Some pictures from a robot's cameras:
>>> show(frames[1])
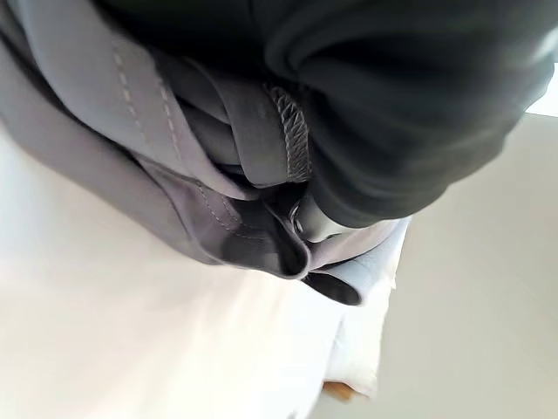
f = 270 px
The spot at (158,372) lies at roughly fifteen centimetres from the camera.
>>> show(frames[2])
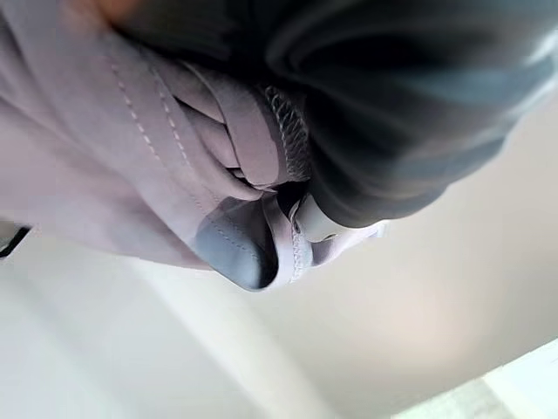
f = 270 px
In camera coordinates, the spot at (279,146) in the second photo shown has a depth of nine centimetres.
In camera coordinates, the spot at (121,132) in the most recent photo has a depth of seven centimetres.
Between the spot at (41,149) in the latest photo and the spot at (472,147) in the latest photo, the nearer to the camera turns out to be the spot at (472,147) in the latest photo.
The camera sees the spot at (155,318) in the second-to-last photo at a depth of fourteen centimetres.
